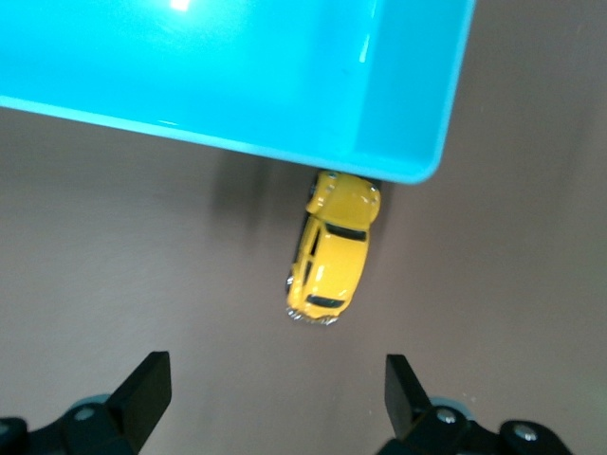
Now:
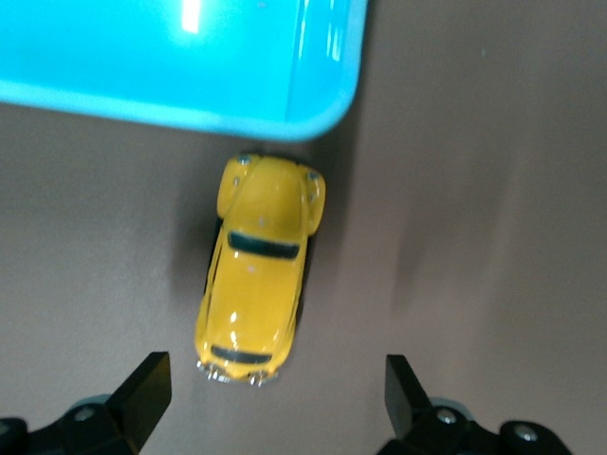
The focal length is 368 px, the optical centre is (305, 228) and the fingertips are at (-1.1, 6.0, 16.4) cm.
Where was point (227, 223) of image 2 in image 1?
[322, 215]
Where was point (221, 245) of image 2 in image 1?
[318, 229]
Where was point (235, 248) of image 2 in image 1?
[328, 232]
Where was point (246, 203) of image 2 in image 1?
[335, 203]
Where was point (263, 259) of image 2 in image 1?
[345, 239]
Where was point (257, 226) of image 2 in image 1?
[342, 218]
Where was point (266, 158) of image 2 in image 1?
[344, 175]
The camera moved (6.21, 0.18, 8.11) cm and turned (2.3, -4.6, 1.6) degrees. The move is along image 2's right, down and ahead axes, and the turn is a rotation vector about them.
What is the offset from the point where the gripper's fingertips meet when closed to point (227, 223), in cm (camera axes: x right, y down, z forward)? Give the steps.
Match in image 1: (322, 215)
Lens distortion: small
Without the rotation = (322, 215) rotated by (-2.3, 4.6, -1.6) degrees = (352, 229)
Parallax in x = 352 - 227 = 125 px
Pixels from centre = 352 - 305 = 47 px
Depth = (focal length * move right - pixels from centre * move ahead) / parallax = (368 * 6.21 - 47 * 8.11) / 125 = (2285.28 - 381.17) / 125 = 1904.11 / 125 = 15.2 cm
Right of the camera = (x - centre x) * depth / focal length = (227 - 305) * 15.2 / 368 = -3.2 cm
Down from the camera = (y - centre y) * depth / focal length = (223 - 228) * 15.2 / 368 = -0.2 cm
Offset = (right, down, depth) - fingertips = (-3.2, -0.2, 15.2) - (-1.1, 6.0, 16.4) = (-2.1, -6.2, -1.2) cm
Is that point where the fingertips would close? no
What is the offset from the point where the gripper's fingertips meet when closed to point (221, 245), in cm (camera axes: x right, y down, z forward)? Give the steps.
Match in image 1: (318, 229)
Lens distortion: small
Without the rotation = (318, 229) rotated by (-2.3, 4.6, -1.6) degrees = (348, 243)
Parallax in x = 348 - 221 = 127 px
Pixels from centre = 348 - 305 = 43 px
Depth = (focal length * move right - pixels from centre * move ahead) / parallax = (368 * 6.21 - 43 * 8.11) / 127 = (2285.28 - 348.73) / 127 = 1936.55 / 127 = 15.2 cm
Right of the camera = (x - centre x) * depth / focal length = (221 - 305) * 15.2 / 368 = -3.5 cm
Down from the camera = (y - centre y) * depth / focal length = (245 - 228) * 15.2 / 368 = 0.7 cm
Offset = (right, down, depth) - fingertips = (-3.5, 0.7, 15.2) - (-1.1, 6.0, 16.4) = (-2.4, -5.3, -1.2) cm
Is that point where the fingertips would close? no
